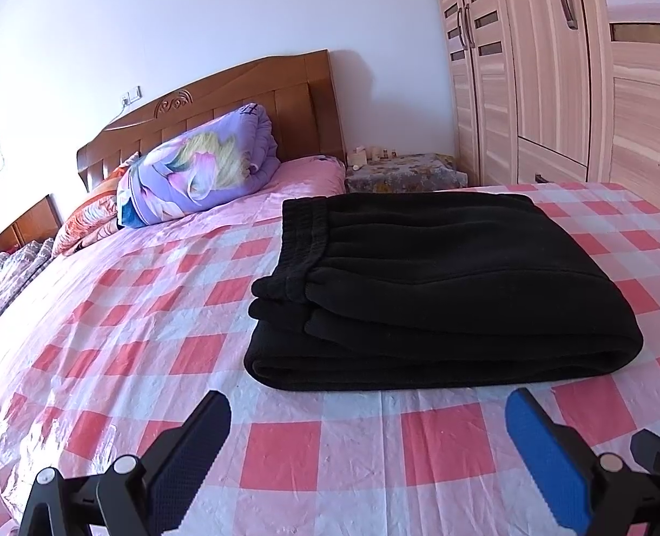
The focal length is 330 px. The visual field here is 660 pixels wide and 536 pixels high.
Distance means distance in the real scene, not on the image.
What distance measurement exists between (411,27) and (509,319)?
180.5 centimetres

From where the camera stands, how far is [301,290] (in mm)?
238

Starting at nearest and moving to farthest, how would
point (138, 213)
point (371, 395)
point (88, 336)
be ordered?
point (371, 395)
point (88, 336)
point (138, 213)

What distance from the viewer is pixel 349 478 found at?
17.5cm

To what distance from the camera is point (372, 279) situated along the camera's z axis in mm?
228

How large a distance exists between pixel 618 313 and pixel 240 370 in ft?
1.023

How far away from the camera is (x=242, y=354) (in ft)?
0.989

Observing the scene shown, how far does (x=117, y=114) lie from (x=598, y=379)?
251.2 centimetres

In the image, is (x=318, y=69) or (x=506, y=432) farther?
(x=318, y=69)

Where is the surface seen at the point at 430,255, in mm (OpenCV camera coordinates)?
(83, -12, 266)

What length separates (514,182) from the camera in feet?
3.408

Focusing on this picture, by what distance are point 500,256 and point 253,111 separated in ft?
4.468

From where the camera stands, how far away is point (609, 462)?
4.7 centimetres

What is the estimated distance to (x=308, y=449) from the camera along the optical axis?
200 millimetres

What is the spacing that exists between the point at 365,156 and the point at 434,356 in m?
1.651

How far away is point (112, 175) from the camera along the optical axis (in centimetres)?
158.1

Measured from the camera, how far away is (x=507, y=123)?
986 mm

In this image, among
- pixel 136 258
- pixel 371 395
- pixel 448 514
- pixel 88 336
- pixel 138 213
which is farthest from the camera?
pixel 138 213

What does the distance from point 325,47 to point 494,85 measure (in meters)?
0.947

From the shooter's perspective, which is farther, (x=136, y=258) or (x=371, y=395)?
(x=136, y=258)

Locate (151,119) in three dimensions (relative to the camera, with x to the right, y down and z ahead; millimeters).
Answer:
(-1085, -901, 1657)

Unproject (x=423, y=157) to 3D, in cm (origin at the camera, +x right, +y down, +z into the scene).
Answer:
(48.1, -60.0, 166.3)

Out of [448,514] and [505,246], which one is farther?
[505,246]
